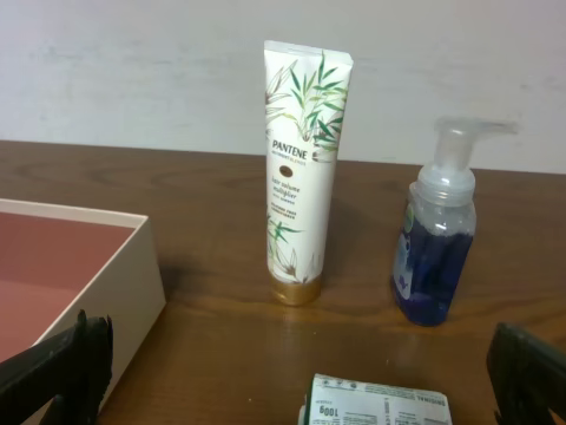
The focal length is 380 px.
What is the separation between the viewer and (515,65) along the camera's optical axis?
0.507 m

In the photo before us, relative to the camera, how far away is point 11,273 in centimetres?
35.3

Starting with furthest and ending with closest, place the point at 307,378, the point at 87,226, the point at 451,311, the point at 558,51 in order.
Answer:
1. the point at 558,51
2. the point at 451,311
3. the point at 87,226
4. the point at 307,378

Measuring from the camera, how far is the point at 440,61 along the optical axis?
51.6 centimetres

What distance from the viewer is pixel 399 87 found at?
0.542 m

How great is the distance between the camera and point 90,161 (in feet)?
1.936

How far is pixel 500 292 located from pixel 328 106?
252 millimetres

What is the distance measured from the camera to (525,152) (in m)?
0.567

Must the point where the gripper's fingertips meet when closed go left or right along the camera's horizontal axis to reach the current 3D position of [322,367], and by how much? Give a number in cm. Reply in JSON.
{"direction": "right", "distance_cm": 2.6}

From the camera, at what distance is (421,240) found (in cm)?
28.9

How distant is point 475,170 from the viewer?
1.919ft

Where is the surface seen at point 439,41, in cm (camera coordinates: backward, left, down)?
(-50.3, -21.1, -23.0)

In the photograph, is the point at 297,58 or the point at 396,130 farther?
the point at 396,130

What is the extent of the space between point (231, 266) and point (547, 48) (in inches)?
19.62

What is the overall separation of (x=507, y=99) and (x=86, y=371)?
1.994 feet

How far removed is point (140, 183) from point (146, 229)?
262 millimetres

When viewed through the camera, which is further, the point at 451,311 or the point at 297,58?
the point at 451,311

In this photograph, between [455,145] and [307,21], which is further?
[307,21]

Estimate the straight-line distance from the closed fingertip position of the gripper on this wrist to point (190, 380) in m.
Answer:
0.211

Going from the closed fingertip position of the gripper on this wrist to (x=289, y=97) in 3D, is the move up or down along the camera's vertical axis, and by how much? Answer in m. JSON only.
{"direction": "up", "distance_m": 0.115}

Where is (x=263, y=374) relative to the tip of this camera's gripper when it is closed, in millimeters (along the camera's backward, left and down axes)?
(-184, 18, 84)

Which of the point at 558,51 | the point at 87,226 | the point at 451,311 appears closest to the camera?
the point at 87,226

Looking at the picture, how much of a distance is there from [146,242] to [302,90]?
16.0 cm

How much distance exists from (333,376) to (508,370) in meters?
0.213

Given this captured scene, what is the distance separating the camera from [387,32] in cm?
50.6

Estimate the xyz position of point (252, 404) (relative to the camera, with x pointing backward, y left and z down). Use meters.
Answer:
(-0.260, 0.020, 0.130)

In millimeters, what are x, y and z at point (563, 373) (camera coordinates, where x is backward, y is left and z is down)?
(-68, -51, 30)
